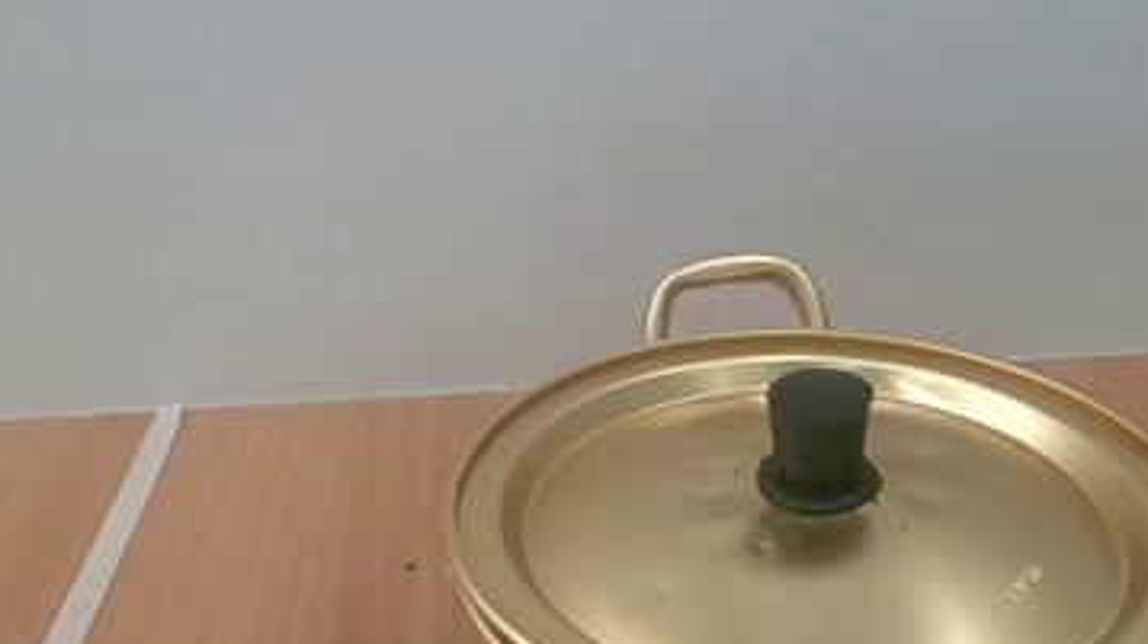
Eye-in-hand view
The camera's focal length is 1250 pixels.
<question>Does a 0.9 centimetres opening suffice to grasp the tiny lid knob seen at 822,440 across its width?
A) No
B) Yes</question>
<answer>A)</answer>
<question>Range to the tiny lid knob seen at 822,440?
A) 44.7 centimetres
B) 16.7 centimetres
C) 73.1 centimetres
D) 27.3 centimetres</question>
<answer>D)</answer>
